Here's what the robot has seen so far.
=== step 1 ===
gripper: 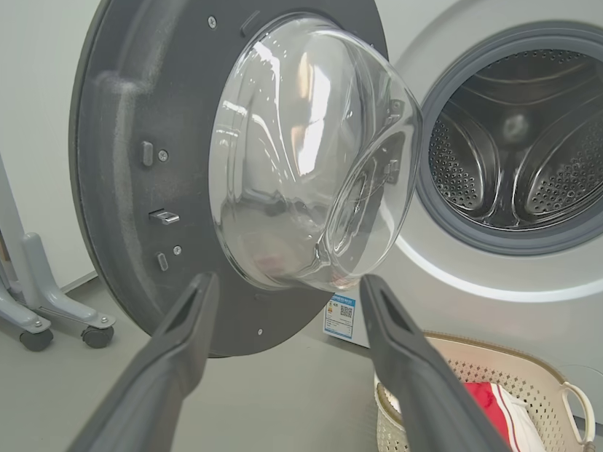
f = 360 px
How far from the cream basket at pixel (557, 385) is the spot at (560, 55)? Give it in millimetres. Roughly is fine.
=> Approximately 464 mm.
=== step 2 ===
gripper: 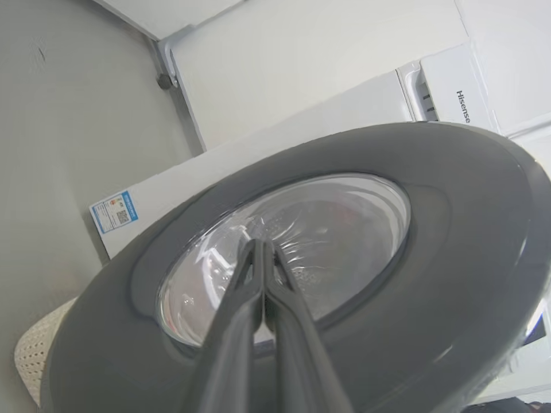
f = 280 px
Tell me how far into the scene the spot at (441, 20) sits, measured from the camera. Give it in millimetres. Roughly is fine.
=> Approximately 896 mm.
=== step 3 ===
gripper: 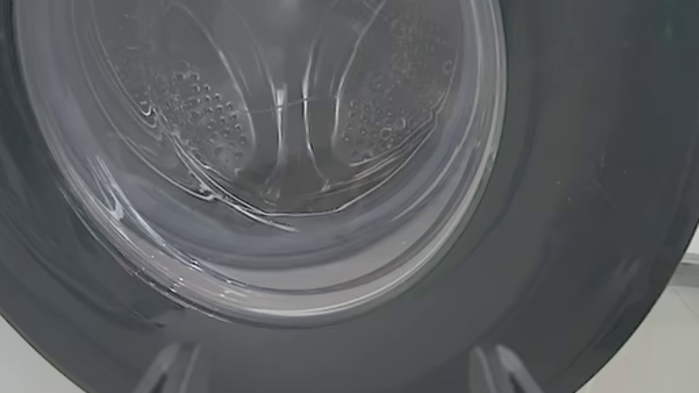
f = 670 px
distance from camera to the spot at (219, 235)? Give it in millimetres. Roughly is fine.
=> Approximately 482 mm.
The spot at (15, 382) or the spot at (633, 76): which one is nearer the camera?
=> The spot at (633, 76).
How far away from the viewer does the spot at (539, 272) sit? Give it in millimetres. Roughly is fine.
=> Approximately 325 mm.
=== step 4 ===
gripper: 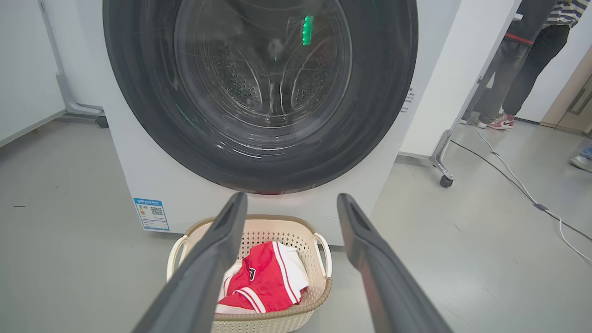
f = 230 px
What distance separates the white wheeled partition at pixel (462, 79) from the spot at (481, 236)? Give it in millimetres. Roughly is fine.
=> Approximately 640 mm.
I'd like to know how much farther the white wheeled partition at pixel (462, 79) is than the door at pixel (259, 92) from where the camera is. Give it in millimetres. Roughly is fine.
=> Approximately 488 mm.
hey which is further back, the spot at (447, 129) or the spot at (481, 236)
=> The spot at (447, 129).
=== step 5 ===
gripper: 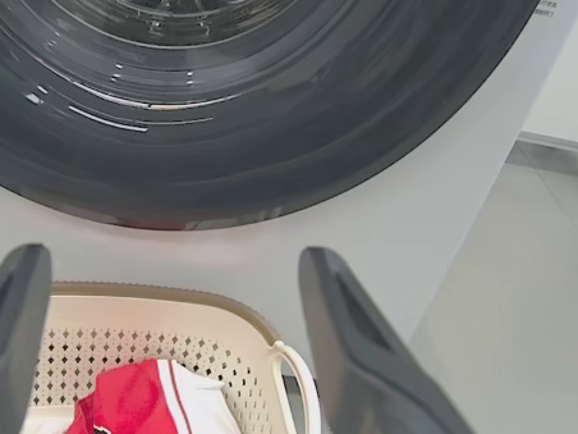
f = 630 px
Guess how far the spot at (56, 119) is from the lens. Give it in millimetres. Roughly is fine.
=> Approximately 428 mm.
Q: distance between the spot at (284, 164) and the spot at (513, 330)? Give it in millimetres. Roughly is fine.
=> Approximately 502 mm.
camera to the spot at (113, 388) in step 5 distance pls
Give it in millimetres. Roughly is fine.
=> Approximately 471 mm.
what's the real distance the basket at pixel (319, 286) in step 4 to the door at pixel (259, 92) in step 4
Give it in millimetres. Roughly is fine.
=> Approximately 386 mm.
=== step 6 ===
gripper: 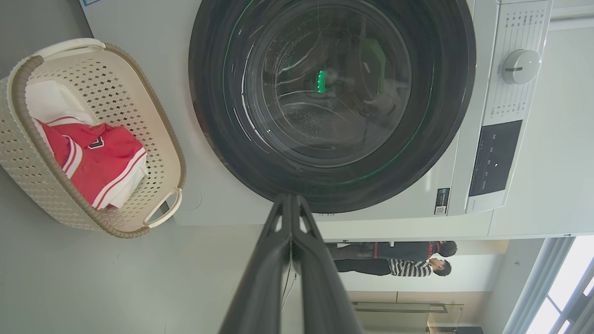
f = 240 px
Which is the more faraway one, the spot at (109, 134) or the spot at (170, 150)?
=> The spot at (170, 150).
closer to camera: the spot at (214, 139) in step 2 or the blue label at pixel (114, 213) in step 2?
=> The blue label at pixel (114, 213) in step 2.
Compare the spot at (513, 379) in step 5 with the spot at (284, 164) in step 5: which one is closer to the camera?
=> The spot at (284, 164) in step 5.
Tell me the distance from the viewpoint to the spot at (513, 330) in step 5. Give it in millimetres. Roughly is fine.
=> Approximately 829 mm.
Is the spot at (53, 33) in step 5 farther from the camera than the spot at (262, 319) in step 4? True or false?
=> True.
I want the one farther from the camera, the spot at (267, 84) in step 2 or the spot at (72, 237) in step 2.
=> The spot at (267, 84) in step 2.
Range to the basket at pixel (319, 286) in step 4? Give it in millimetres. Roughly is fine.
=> Approximately 417 mm.
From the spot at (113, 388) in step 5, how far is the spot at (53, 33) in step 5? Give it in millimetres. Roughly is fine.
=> Approximately 269 mm.
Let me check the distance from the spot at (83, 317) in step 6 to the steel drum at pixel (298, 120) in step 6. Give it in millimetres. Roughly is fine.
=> Approximately 537 mm.
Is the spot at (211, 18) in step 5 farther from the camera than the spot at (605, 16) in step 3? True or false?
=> True.
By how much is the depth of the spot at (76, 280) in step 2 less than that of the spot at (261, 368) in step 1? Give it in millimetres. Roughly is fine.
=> 145 mm.
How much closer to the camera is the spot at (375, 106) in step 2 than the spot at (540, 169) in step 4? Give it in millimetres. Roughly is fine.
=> 905 mm.
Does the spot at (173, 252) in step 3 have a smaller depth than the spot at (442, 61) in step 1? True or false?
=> True.
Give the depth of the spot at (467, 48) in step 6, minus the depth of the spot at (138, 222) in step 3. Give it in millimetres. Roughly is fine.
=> -131 mm.
